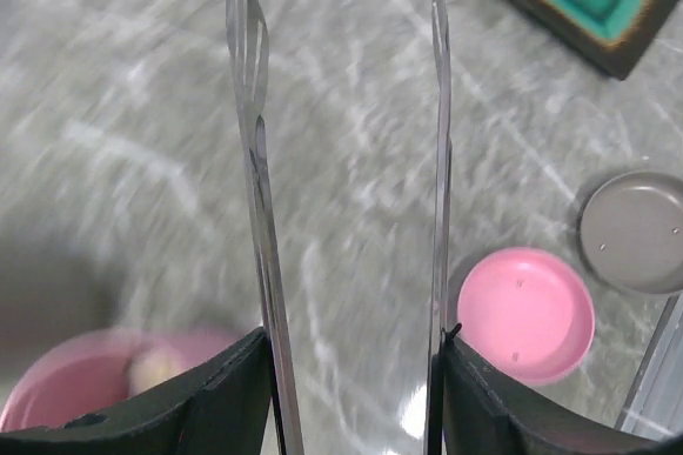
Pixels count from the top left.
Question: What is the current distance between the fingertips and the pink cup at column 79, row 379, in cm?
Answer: roughly 18 centimeters

